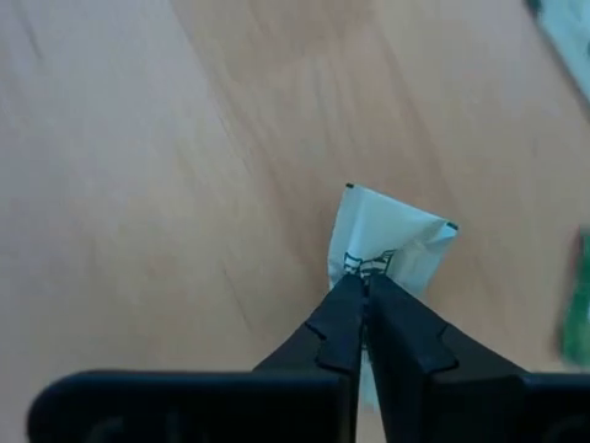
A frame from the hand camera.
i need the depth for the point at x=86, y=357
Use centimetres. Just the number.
12
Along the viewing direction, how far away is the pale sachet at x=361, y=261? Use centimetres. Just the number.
11
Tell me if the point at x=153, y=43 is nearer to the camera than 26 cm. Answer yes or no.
yes
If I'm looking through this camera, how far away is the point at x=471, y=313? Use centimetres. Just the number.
11
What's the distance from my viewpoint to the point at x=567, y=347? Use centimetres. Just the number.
11
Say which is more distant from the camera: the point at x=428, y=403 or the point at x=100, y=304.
point at x=100, y=304
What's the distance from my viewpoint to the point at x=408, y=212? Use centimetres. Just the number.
11
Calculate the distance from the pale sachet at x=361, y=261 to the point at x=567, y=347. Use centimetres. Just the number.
7
